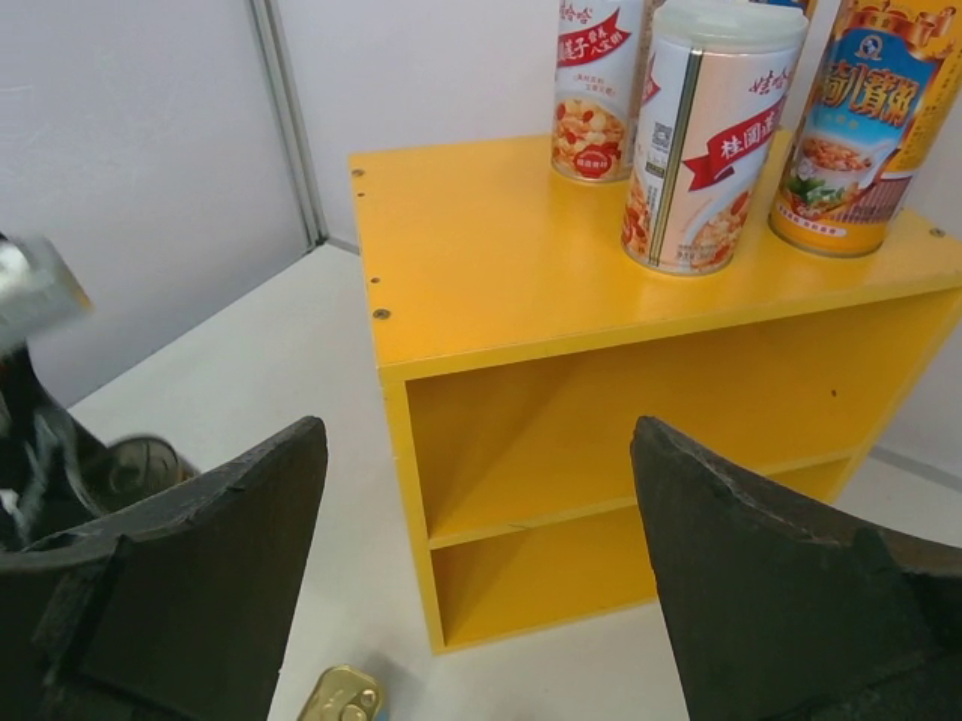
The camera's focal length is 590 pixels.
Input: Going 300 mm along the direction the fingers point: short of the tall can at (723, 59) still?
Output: No.
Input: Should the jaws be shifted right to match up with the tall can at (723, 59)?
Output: Yes.
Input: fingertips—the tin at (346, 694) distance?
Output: 391 mm.
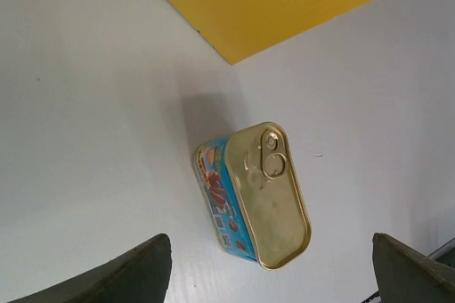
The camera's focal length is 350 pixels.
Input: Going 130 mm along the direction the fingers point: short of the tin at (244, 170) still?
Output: No.
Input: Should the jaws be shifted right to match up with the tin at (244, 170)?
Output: No.
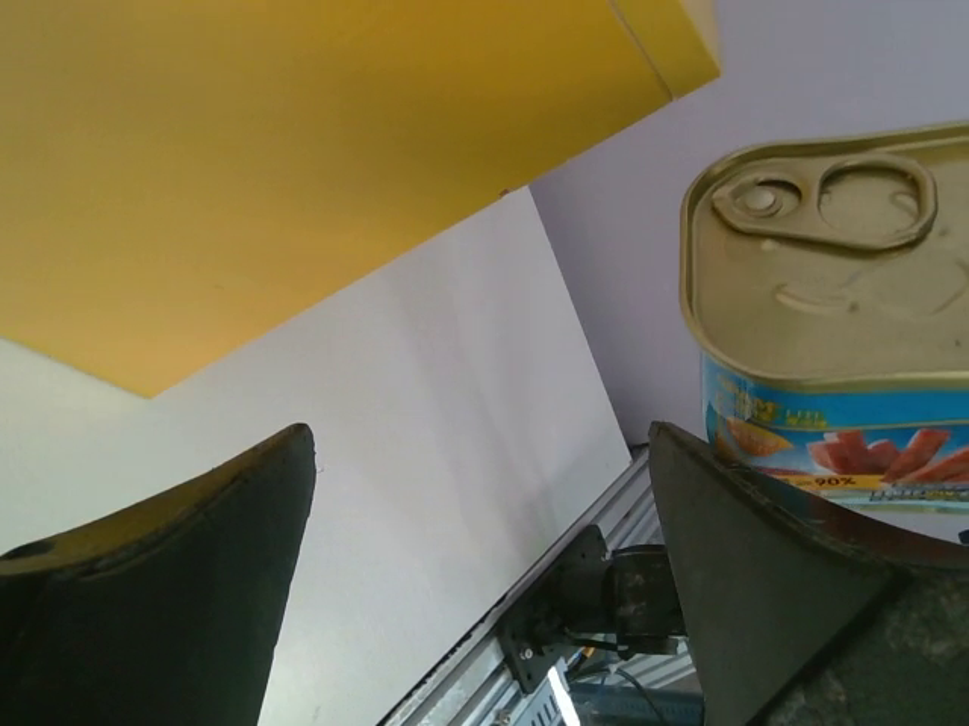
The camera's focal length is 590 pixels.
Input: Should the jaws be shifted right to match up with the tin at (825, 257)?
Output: Yes.
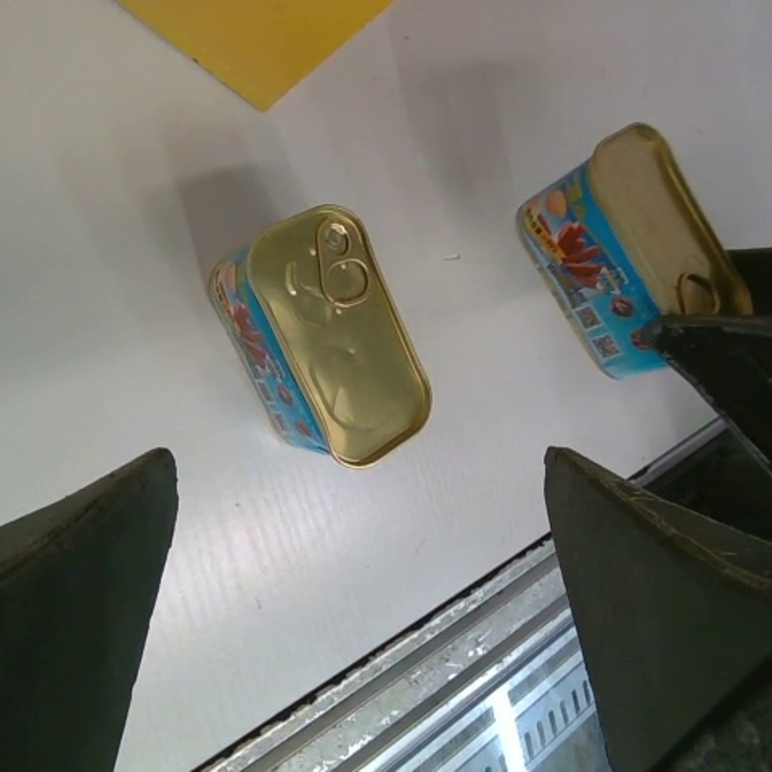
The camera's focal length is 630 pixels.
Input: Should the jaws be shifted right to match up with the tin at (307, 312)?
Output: No.
